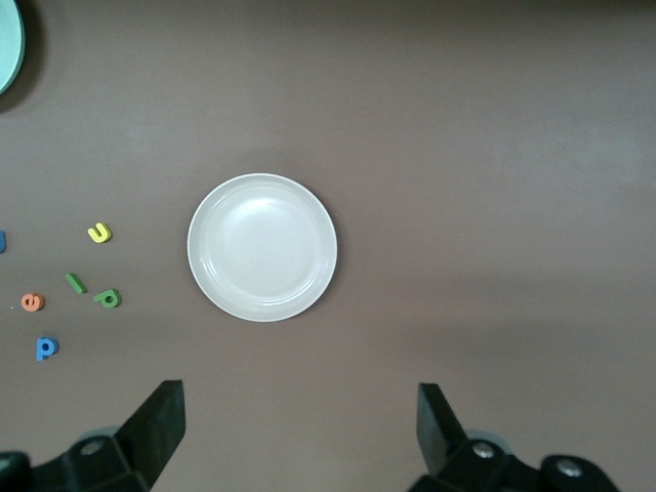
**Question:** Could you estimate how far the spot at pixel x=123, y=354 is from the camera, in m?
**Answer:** about 0.575 m

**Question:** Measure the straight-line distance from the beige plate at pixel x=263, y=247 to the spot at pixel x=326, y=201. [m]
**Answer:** about 0.106 m

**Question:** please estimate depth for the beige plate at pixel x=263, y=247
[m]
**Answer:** about 0.545 m

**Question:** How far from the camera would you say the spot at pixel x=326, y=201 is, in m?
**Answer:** about 0.541 m

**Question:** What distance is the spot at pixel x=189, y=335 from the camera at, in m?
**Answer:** about 0.570 m

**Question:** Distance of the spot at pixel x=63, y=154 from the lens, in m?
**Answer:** about 0.538 m

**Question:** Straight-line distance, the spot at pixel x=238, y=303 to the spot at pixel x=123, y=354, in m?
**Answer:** about 0.193 m

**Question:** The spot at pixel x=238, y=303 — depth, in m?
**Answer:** about 0.549 m

